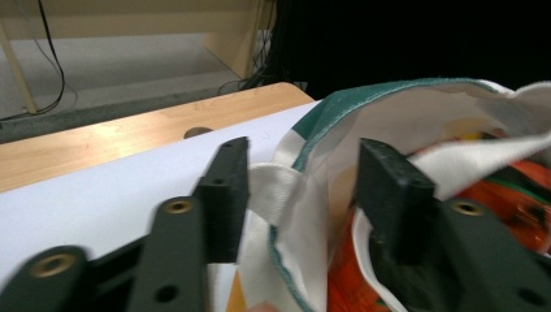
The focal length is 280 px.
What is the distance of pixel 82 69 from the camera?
1595 mm

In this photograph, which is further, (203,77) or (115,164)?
(203,77)

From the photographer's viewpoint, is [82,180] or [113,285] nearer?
[113,285]

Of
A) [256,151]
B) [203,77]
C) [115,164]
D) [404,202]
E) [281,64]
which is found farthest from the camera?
[203,77]

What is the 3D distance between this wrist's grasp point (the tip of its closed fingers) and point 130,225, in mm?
214

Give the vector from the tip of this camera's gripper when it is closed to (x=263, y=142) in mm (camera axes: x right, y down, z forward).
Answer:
(-26, -25, 276)

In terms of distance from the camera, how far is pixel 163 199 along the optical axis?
28.7 centimetres

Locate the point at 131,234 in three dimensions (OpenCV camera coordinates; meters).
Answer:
(-0.129, 0.072, 0.253)

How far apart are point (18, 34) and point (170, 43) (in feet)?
3.617

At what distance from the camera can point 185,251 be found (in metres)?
0.056

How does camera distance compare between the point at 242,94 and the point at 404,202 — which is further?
the point at 242,94

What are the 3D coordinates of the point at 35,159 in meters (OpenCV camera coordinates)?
(-0.265, 0.004, 0.310)

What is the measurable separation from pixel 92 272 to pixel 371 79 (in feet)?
4.243

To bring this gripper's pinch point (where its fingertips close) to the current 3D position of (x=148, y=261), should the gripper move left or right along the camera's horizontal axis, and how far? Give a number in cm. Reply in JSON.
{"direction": "left", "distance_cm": 3.5}

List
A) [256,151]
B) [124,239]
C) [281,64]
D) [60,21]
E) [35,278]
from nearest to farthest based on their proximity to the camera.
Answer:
[35,278]
[124,239]
[256,151]
[60,21]
[281,64]

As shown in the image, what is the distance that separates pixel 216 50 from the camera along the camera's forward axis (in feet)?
6.756

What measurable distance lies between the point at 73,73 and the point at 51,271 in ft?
6.240

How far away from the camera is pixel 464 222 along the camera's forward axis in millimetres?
62

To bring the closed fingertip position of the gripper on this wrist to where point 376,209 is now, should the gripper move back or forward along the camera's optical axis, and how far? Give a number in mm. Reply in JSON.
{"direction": "back", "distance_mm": 25}

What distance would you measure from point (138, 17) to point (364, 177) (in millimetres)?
1496

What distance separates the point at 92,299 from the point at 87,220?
0.788 ft

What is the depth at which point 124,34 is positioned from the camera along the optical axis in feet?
4.223

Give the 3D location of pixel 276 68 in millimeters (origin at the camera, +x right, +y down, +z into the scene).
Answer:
(11, -459, 1482)

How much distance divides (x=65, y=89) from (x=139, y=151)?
4.763 ft

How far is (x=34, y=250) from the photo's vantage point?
228mm

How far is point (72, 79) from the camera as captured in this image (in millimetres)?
1500

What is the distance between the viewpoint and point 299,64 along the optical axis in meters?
1.476
